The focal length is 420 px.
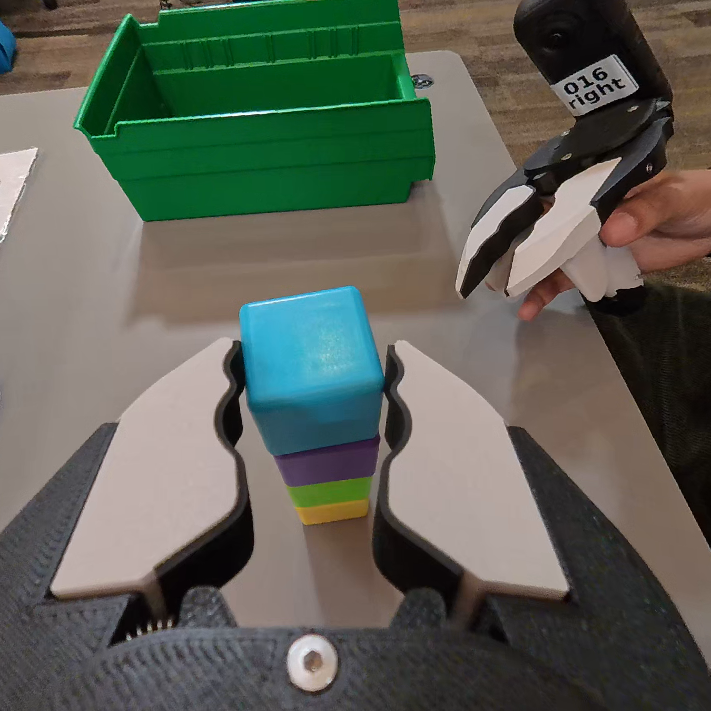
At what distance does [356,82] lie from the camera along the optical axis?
506 millimetres

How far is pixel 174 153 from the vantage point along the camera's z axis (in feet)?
1.150

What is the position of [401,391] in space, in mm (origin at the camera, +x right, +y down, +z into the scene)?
(10, 9, 103)

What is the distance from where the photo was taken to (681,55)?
206.4 centimetres

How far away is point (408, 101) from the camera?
33.8 centimetres

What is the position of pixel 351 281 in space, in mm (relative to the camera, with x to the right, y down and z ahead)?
(-6, -63, 374)

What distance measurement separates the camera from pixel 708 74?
1967 mm

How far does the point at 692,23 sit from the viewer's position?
222.0cm

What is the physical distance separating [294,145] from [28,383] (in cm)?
28.8

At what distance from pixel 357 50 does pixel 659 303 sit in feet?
1.337

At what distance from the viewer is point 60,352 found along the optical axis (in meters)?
0.328

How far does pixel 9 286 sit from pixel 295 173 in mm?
283

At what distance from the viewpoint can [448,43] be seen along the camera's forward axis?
215.4 centimetres

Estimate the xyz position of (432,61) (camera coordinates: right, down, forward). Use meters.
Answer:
(0.096, -0.384, 0.587)

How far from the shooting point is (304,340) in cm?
13.4
